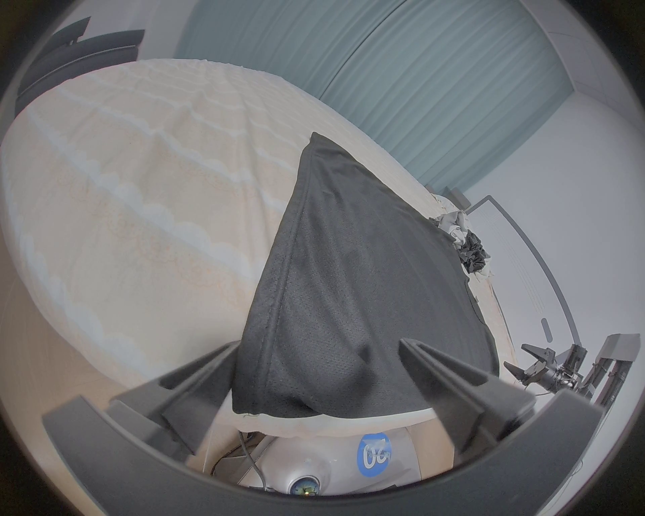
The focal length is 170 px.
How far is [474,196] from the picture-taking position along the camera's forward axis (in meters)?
1.434

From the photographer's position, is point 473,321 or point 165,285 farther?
point 473,321

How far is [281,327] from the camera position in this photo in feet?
0.324

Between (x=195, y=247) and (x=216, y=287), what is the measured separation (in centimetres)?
2.9

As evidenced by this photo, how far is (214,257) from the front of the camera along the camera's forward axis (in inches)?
3.82

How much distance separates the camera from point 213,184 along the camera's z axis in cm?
12.3

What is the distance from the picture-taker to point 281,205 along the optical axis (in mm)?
158

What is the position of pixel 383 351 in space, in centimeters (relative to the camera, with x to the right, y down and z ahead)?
(5.2, 7.9, 13.2)

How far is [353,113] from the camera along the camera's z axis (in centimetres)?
122.8

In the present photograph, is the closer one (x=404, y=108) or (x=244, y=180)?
(x=244, y=180)

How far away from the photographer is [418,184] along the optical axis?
1.128 meters

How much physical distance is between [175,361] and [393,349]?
0.161m

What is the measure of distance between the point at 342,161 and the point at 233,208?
0.255 meters

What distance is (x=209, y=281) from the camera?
0.089 metres

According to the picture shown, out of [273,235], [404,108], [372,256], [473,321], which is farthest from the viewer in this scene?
[404,108]

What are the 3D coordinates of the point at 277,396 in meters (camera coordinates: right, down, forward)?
(-0.023, 0.073, 0.076)

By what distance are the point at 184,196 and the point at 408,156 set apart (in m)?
1.866

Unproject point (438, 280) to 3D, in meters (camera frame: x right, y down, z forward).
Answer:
(0.222, 0.043, 0.295)

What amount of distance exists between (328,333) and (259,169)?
16.9cm

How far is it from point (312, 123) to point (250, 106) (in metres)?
0.204

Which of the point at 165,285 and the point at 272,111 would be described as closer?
the point at 165,285

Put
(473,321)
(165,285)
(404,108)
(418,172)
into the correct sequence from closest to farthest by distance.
1. (165,285)
2. (473,321)
3. (404,108)
4. (418,172)

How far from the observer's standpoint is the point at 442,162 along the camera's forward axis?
1406 millimetres
